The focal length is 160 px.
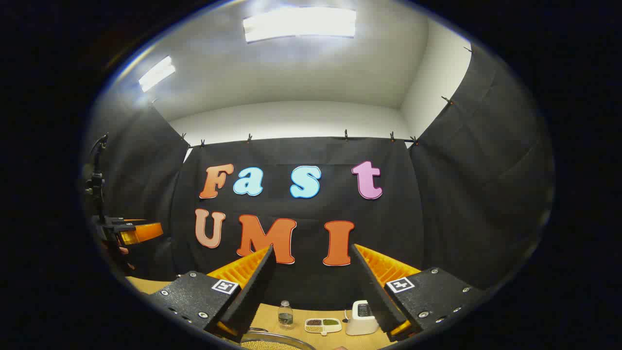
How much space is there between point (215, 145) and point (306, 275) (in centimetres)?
115.8

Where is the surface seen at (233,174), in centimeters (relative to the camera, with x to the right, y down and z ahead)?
(-50.6, -2.7, 90.2)

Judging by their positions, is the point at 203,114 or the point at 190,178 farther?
the point at 203,114

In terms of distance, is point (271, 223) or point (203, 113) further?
point (203, 113)

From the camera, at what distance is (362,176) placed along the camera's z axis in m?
0.992

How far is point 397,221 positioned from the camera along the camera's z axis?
0.804 meters

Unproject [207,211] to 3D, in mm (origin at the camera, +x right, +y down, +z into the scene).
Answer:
(-629, 226, 763)

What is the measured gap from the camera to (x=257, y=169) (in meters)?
0.943

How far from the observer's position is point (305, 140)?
113.7 centimetres

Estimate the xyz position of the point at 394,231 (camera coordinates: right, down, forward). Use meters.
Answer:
(0.482, 0.351, 0.777)

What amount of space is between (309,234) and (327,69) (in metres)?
2.474

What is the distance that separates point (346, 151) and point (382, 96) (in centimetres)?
216.4

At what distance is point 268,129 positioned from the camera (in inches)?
84.39

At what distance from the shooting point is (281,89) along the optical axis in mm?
2227

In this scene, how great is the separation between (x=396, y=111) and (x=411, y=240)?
2.764m

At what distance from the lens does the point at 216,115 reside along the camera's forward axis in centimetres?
224.0

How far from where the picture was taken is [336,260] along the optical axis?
727 mm

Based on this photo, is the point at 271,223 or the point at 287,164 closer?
the point at 271,223

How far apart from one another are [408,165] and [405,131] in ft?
5.206

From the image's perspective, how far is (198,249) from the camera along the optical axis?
659mm

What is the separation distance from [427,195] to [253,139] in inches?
52.14
